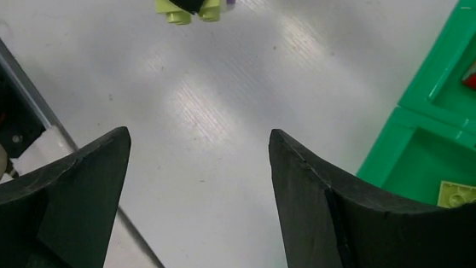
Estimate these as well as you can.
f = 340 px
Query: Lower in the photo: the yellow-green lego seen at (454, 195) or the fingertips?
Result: the yellow-green lego seen at (454, 195)
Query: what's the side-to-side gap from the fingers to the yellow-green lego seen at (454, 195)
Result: right by 0.226 m
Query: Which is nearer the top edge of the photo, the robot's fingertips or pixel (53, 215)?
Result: the robot's fingertips
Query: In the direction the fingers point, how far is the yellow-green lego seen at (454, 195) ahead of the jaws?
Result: about 0.042 m
